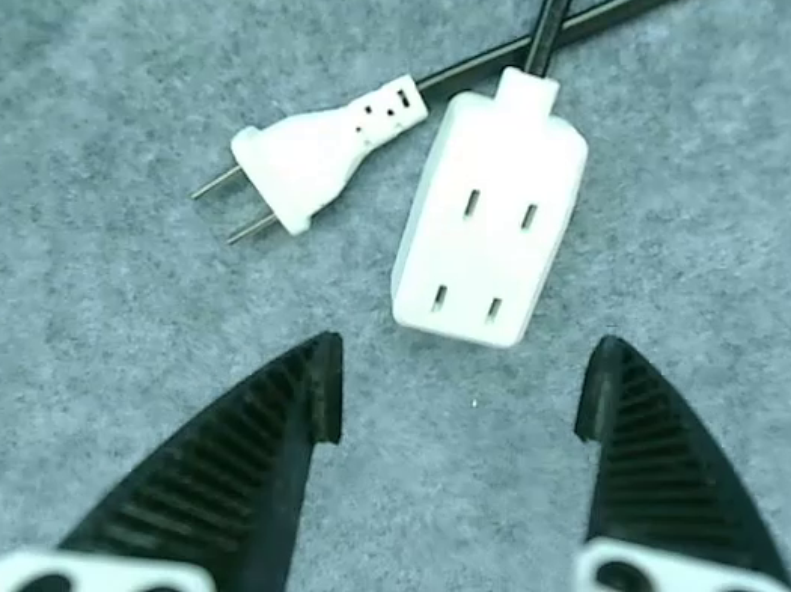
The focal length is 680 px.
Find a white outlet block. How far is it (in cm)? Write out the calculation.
Location: (490, 217)
Opposite edges: (451, 336), (533, 77)
Apparent size = sqrt((533 - 451)^2 + (336 - 77)^2) = 272 px
Physical size: about 5.9 cm
Depth = focal length * physical size / apparent size = 680 * 5.9 / 272 = 14.8 cm
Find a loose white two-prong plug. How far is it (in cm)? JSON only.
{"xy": [299, 160], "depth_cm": 15.2}
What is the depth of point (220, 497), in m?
0.09
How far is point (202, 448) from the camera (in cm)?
9.8
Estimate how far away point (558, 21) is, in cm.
14.5
